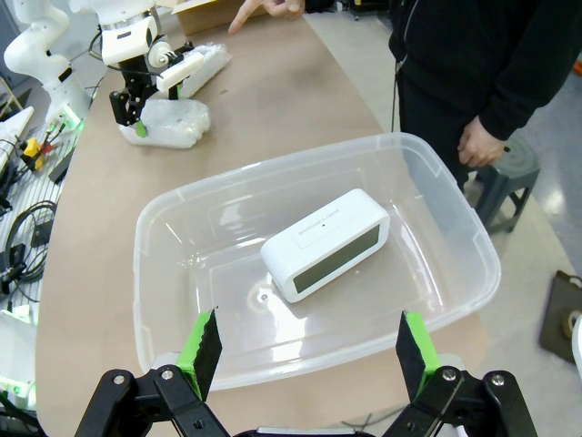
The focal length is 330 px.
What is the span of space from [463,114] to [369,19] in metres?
2.58

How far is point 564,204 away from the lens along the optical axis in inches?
53.16

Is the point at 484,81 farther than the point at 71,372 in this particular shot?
Yes

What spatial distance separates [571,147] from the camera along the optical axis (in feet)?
5.12

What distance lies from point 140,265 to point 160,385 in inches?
9.61

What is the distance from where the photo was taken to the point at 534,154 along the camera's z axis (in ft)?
3.35

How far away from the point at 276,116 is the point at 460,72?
34.3cm

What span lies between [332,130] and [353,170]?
16.6cm

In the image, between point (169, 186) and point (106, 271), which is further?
point (169, 186)

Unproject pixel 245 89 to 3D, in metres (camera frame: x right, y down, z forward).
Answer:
(-0.090, -0.268, 0.606)

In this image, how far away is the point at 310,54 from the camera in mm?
658

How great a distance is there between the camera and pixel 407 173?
369 mm

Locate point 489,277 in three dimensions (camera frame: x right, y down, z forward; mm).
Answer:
(174, 44, 253)

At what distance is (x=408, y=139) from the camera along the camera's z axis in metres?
0.34

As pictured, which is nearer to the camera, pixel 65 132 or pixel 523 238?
pixel 65 132

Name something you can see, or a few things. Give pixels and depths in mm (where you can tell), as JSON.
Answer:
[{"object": "clear plastic bin", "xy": [473, 247]}, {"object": "bare clock", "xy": [326, 242], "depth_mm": 320}]

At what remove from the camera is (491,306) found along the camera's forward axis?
1.15 meters

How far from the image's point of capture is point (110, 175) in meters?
0.53
